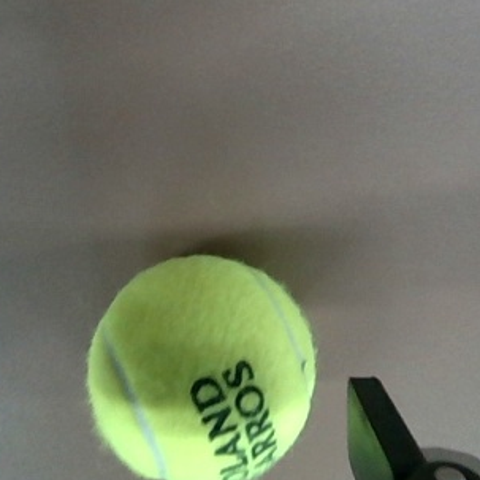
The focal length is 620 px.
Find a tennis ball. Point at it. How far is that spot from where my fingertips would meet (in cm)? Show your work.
Where the fingertips would meet: pixel (167, 390), depth ~ 16.4 cm
Tennis ball: pixel (201, 369), depth ~ 15.8 cm
Ahead = object depth - fingertip depth = 15.8 - 16.4 = -0.6 cm
Right of the fingertips ~ 0.9 cm
Down from the fingertips ~ -0.7 cm
Total distance = sqrt(ahead**2 + right**2 + down**2) = sqrt((-0.6)**2 + 0.9**2 + (-0.7)**2) = 1.3 cm
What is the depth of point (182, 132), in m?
0.19
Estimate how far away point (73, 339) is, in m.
0.23
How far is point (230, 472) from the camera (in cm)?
16.5
